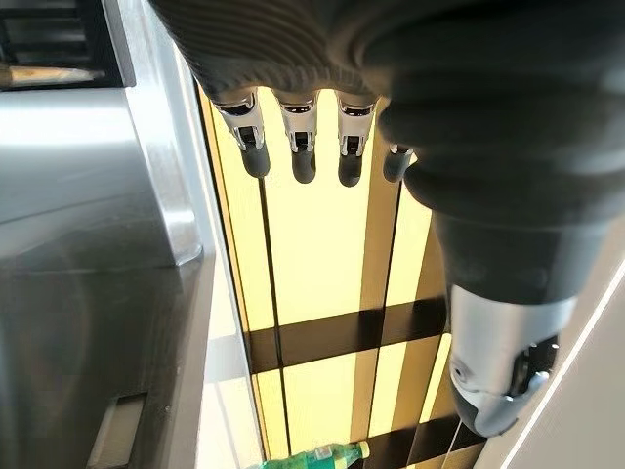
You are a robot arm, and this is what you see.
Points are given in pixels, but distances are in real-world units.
- point-to-point distance point 54,349–point 164,91: 26.6 centimetres
- 3D distance between point 87,329 and point 238,83: 32.1 centimetres
- point 164,91 depth estimate: 30.4 centimetres
- point 52,330 to point 203,234 straight line: 18.6 centimetres
